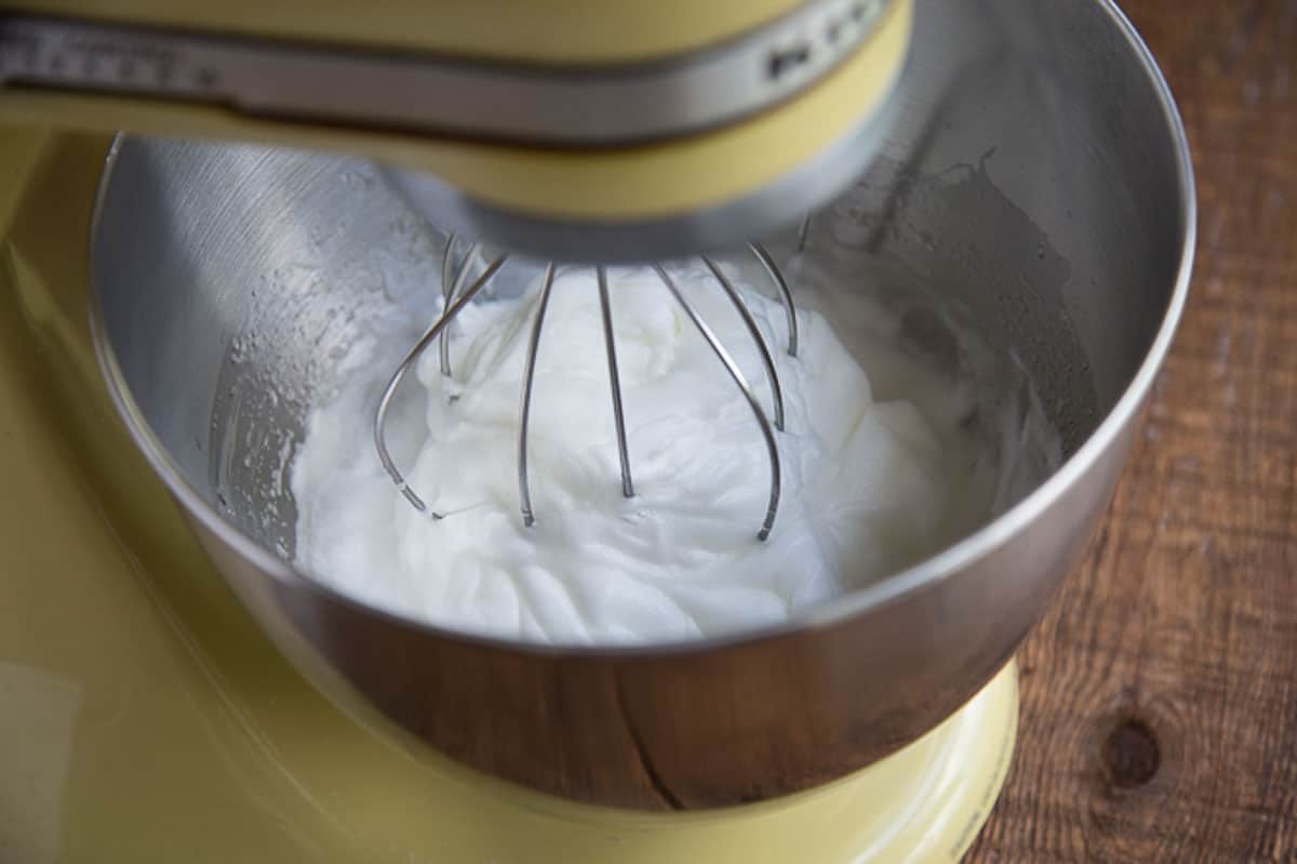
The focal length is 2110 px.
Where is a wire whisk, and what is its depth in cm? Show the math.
Pixel: (724, 356)
Edges: (397, 368), (793, 356)
Size in pixels = √((793 − 397)² + (368 − 356)²) = 396 px
True size ≈ 9.5 cm
Distance = focal length × true size ÷ size in pixels = 2110 × 9.5 ÷ 396 = 50.6 cm
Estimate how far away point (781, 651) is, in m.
0.41
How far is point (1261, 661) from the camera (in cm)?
58.2
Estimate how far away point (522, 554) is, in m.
0.53
